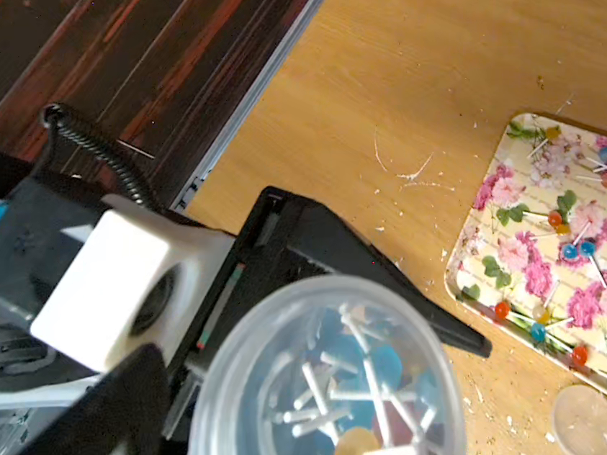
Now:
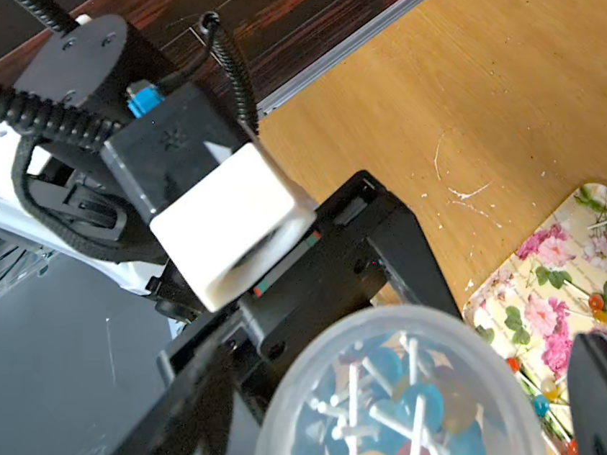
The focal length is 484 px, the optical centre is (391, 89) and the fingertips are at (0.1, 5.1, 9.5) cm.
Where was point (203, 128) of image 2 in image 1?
[55, 217]
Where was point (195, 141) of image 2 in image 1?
[51, 233]
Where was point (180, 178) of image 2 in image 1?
[47, 275]
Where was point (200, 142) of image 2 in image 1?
[57, 232]
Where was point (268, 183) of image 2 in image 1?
[139, 238]
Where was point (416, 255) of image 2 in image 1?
[338, 242]
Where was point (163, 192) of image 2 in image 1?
[33, 295]
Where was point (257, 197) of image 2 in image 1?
[133, 257]
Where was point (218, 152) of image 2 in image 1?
[79, 233]
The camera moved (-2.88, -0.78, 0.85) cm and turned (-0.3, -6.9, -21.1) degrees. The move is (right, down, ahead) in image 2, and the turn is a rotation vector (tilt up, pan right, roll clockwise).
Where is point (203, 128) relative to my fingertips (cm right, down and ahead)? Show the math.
Match in image 1: (55, 217)
Lens distortion: small
Corrected for the turn = (55, 217) rotated by (0.3, 6.9, 21.1) degrees = (114, 95)
Shift in x = 114 − 203 = -89 px
Pixels from centre = 114 − 391 = -277 px
Depth = (focal length × move right − pixels from centre × move ahead) / shift = (484 × (-2.88) − (-277) × 0.85) / (-89) = (-1393.92 − (-235.45)) / (-89) = -1158.47 / (-89) = 13.0 cm
Right of the camera = (x − centre x) × depth / focal length = (203 − 391) × 13.0 / 484 = -5.0 cm
Down from the camera = (y − centre y) × depth / focal length = (128 − 89) × 13.0 / 484 = 1.0 cm
Offset = (right, down, depth) − fingertips = (-5.0, 1.0, 13.0) − (0.1, 5.1, 9.5) = (-5.1, -4.1, 3.5) cm
Would the fingertips close on that exact spot? no
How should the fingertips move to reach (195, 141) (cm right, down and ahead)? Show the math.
Match in image 1: (51, 233)
Lens distortion: small
Corrected for the turn = (51, 233) rotated by (0.3, 6.9, 21.1) degrees = (105, 108)
Shift in x = 105 − 195 = -90 px
Pixels from centre = 105 − 391 = -286 px
Depth = (focal length × move right − pixels from centre × move ahead) / shift = (484 × (-2.88) − (-286) × 0.85) / (-90) = (-1393.92 − (-243.1)) / (-90) = -1150.82 / (-90) = 12.8 cm
Right of the camera = (x − centre x) × depth / focal length = (195 − 391) × 12.8 / 484 = -5.2 cm
Down from the camera = (y − centre y) × depth / focal length = (141 − 89) × 12.8 / 484 = 1.4 cm
Offset = (right, down, depth) − fingertips = (-5.2, 1.4, 12.8) − (0.1, 5.1, 9.5) = (-5.3, -3.7, 3.3) cm
Would the fingertips close on that exact spot? no
